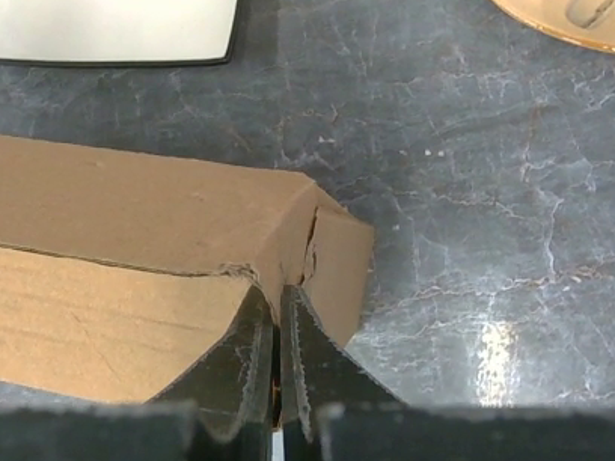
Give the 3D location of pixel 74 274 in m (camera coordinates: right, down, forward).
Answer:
(-0.065, 0.012, 0.162)

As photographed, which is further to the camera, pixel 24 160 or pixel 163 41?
pixel 163 41

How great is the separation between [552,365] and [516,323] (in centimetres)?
2.8

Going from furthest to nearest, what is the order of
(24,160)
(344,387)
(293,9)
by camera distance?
1. (293,9)
2. (24,160)
3. (344,387)

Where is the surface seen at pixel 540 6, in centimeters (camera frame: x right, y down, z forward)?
(11.9, -11.4, 30.1)

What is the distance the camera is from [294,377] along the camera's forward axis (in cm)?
9.1

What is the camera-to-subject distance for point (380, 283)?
0.334 meters

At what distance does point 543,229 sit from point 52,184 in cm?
24.9

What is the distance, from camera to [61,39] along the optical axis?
343 mm

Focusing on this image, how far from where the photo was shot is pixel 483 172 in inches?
12.76

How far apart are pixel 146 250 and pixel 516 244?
9.21 inches

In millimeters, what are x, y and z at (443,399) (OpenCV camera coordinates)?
(74, 92, 326)

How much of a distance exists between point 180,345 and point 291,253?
0.039 meters

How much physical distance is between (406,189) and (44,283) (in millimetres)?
214

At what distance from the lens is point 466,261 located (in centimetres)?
32.5

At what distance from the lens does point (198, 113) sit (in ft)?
1.172

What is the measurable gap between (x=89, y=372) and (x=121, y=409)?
0.145m

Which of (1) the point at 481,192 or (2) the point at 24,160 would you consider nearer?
(2) the point at 24,160

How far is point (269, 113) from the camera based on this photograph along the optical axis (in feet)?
1.142

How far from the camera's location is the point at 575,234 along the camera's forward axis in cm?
31.5

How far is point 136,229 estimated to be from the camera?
0.150 m

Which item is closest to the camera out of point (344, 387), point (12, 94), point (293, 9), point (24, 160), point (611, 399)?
point (344, 387)
